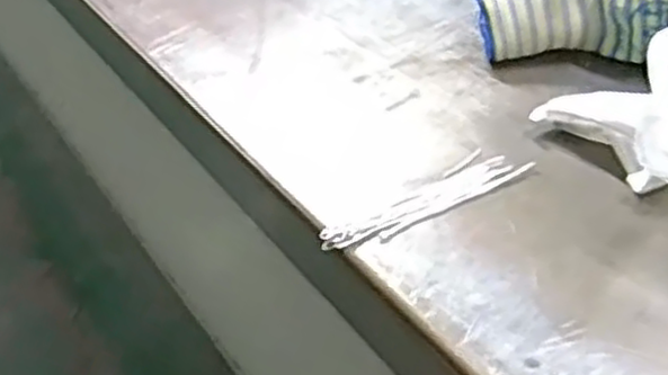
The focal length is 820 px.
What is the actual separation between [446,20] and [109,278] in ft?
2.890

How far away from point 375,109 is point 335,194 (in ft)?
0.238

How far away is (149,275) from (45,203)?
0.247m

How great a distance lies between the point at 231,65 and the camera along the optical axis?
489 mm

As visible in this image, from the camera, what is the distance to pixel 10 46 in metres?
1.800

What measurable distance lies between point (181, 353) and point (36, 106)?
66.9cm

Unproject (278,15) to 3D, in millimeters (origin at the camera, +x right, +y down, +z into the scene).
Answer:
(-36, -114, 530)

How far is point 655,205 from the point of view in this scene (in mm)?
375

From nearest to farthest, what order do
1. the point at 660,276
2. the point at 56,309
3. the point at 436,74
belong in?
the point at 660,276 → the point at 436,74 → the point at 56,309

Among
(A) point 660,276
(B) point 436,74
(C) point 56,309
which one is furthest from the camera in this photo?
(C) point 56,309

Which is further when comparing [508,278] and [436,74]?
[436,74]

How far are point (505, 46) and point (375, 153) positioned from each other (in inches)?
4.28

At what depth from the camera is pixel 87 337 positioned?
119.1cm

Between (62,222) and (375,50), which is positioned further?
(62,222)

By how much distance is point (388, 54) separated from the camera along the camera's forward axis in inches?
19.09

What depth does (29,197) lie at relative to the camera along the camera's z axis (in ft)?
4.458

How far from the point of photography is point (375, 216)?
38.0cm

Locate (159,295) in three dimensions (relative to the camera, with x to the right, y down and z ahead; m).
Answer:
(-0.260, 0.159, 1.221)

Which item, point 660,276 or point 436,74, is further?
point 436,74

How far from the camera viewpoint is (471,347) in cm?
32.7

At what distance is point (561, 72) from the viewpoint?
1.524 feet

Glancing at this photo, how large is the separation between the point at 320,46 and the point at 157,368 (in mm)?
764

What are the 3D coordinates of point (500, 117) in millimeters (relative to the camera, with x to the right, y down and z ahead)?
(88, -37, 433)
